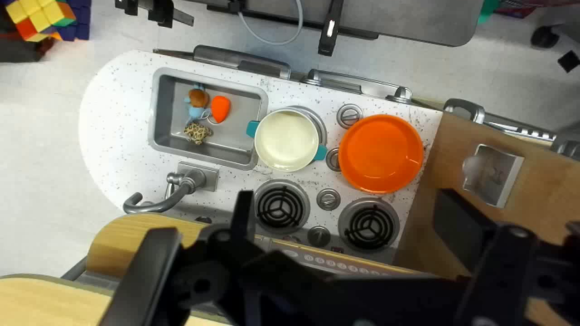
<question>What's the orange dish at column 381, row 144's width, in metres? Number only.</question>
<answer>0.162</answer>
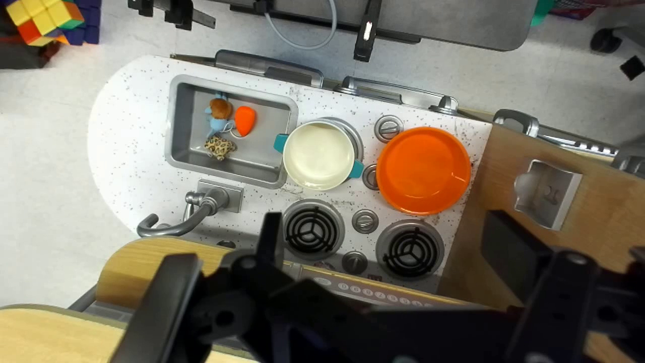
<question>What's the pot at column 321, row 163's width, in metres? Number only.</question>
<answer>0.131</answer>
